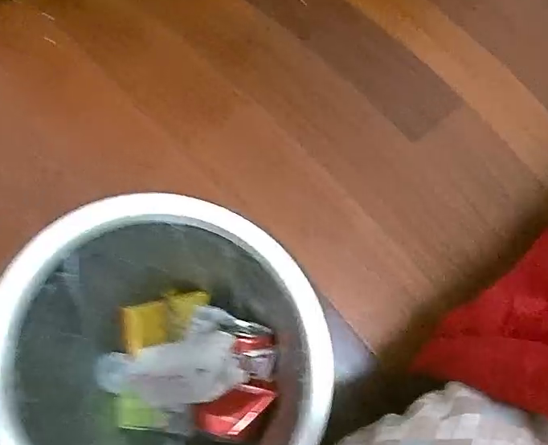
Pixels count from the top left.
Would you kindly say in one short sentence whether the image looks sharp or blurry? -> The image looks somewhat blurry.
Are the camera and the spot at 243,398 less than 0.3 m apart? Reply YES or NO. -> NO
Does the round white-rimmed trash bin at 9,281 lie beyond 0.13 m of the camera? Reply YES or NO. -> YES
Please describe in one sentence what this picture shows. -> The picture looks down at a round bin with a white rim holding crumpled white, yellow, green and red items, on a wooden floor with red and checkered fabric at the lower right.
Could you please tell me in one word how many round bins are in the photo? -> One
